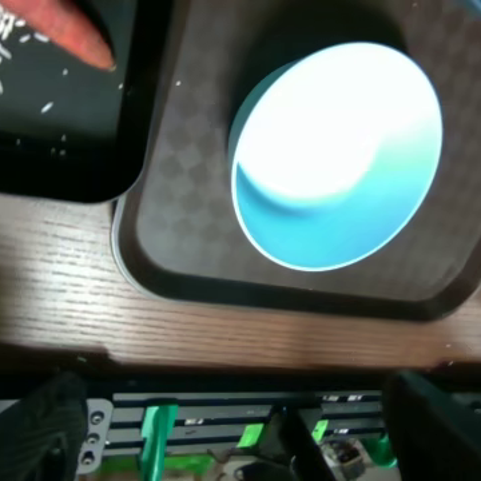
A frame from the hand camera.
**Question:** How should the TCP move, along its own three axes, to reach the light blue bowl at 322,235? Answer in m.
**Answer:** 0.056 metres right; 0.042 metres down; 0.170 metres forward

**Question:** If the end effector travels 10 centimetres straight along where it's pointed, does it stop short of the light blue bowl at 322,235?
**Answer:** yep

